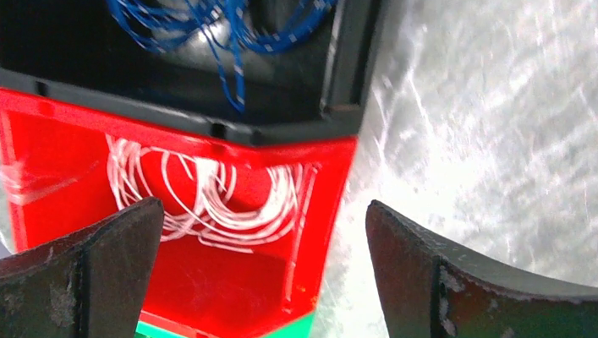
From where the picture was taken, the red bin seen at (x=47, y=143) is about 19.4 centimetres away.
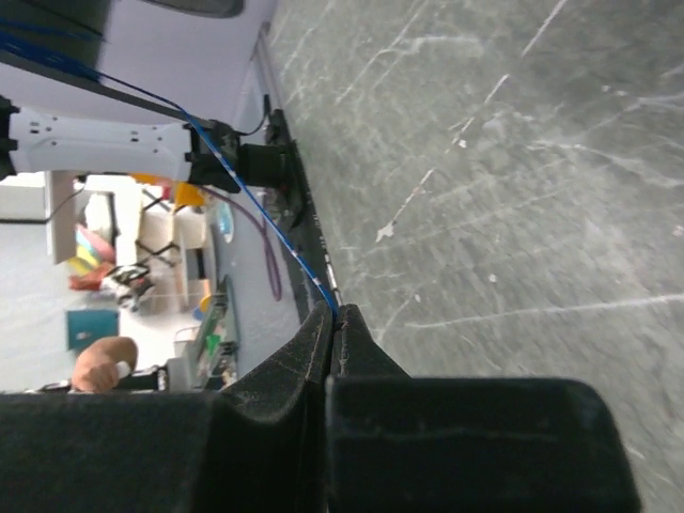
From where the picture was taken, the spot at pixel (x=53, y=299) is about 299.4 centimetres away.
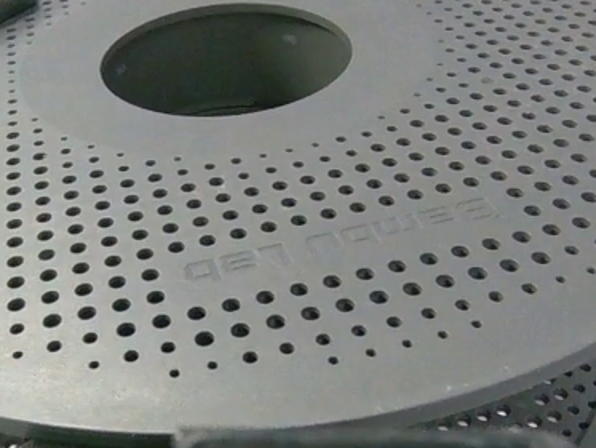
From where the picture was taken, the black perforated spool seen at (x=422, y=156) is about 11.2 centimetres away.
